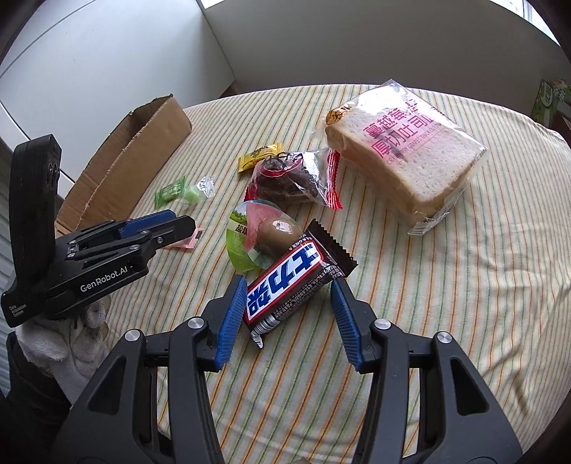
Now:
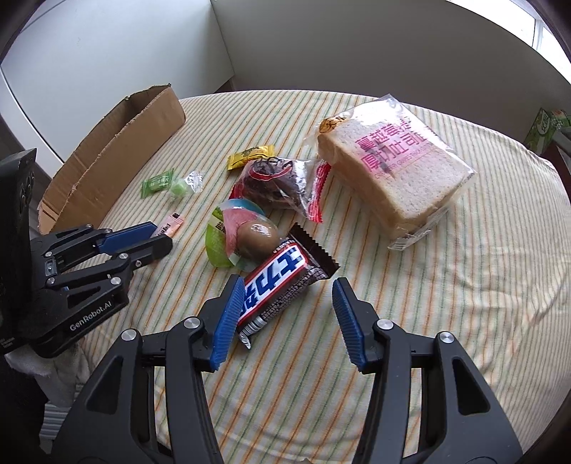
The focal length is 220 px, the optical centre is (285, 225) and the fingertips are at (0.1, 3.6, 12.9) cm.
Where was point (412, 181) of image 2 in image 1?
[424, 163]
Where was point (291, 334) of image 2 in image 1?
[316, 330]
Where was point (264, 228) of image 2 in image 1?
[285, 224]
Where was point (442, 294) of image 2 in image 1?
[466, 278]
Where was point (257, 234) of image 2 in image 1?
[277, 231]
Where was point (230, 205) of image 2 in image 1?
[247, 204]
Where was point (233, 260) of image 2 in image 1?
[252, 256]
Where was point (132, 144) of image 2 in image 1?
[140, 157]
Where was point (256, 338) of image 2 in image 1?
[269, 337]
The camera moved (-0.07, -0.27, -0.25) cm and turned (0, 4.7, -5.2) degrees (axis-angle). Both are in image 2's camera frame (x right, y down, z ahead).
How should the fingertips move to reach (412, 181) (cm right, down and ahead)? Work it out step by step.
Same point in image 1: (424, 163)
Lens distortion: too large to triangulate
Depth by eye ≈ 12.2 cm
Right of the camera ≈ 8.1 cm
Down from the camera ≈ -2.8 cm
From the fingertips = (right, down, depth) - fingertips = (8.1, -2.8, 12.2) - (0.1, 3.6, 12.9) = (8.0, -6.4, -0.7) cm
Is that point where the fingertips would close? no
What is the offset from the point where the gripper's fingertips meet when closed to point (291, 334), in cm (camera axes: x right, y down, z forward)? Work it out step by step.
Same point in image 1: (316, 330)
Lens distortion: small
Corrected for the turn = (316, 330) rotated by (0, -4.7, 5.2) degrees = (288, 331)
Parallax in x = 288 - 291 = -3 px, too small to triangulate
Depth by eye ≈ 12.0 cm
Right of the camera ≈ 0.3 cm
Down from the camera ≈ 6.5 cm
From the fingertips = (right, down, depth) - fingertips = (0.3, 6.5, 12.0) - (0.1, 3.6, 12.9) = (0.2, 2.9, -0.9) cm
Is that point where the fingertips would close? no
